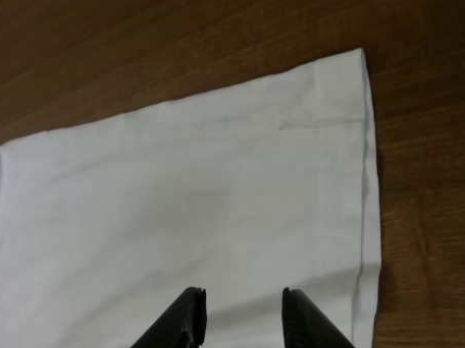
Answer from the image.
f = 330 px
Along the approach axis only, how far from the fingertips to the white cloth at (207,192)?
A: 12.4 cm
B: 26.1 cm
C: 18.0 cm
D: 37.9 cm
A

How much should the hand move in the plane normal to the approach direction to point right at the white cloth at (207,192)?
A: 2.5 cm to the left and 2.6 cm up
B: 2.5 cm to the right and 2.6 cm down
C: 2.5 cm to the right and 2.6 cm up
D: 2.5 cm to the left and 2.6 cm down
D

